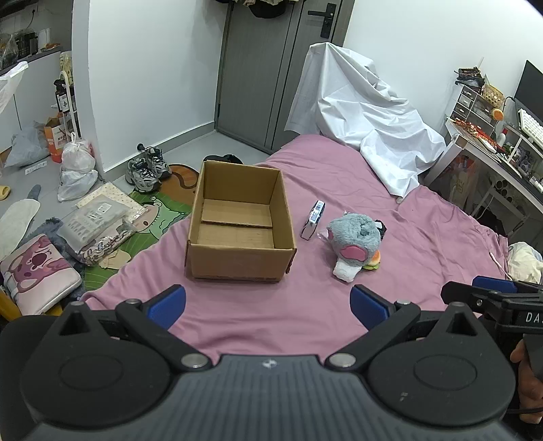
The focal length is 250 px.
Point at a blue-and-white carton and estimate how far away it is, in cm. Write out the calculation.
Pixel: (313, 218)
Edges: (304, 239), (321, 201)
Apparent span = sqrt((321 - 304)^2 + (239 - 201)^2) = 42 px
Real span: about 8.4 cm
Distance = focal length * real span / apparent span = 250 * 8.4 / 42 = 50.0 cm
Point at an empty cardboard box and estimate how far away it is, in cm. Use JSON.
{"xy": [239, 225], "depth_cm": 47.3}
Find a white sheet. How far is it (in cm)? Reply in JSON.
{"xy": [359, 112], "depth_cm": 86.1}
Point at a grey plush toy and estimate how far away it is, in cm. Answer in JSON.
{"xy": [355, 239], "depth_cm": 38.7}
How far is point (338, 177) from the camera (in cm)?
65.7
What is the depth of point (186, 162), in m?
1.38
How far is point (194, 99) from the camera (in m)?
1.39
